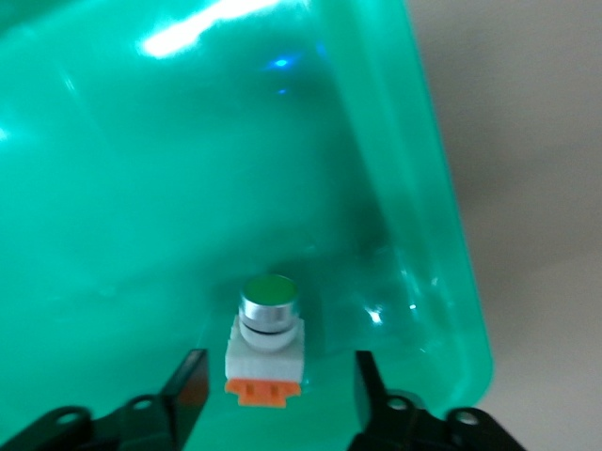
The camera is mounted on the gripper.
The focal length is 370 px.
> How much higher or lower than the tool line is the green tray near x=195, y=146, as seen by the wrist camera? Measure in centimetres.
up by 9.8
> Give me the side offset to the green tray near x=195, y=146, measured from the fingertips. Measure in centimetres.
left by 3.5
